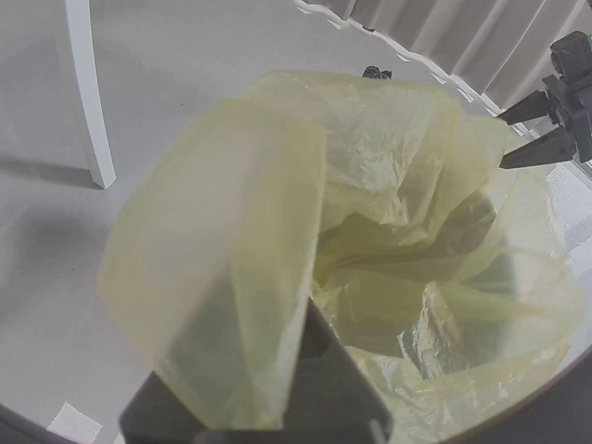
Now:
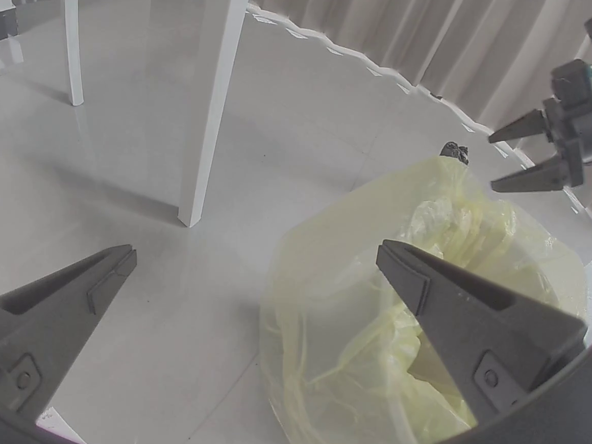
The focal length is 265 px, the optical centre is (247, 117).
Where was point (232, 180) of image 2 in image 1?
[149, 133]
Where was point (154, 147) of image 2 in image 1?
[67, 115]
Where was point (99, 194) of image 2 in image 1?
[16, 172]
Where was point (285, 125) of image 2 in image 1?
[204, 71]
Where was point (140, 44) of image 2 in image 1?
[51, 13]
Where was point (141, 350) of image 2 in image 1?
[74, 319]
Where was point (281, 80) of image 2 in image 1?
[202, 27]
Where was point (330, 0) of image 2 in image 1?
out of view
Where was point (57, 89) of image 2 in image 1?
out of view
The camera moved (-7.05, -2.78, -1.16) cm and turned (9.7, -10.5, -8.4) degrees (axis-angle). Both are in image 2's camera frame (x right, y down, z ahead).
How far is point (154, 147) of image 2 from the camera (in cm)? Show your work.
In image 1: (67, 115)
Lens distortion: too large to triangulate
Depth ≈ 49.5 cm
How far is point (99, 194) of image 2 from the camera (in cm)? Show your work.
In image 1: (16, 172)
Lens distortion: too large to triangulate
Depth ≈ 38.4 cm
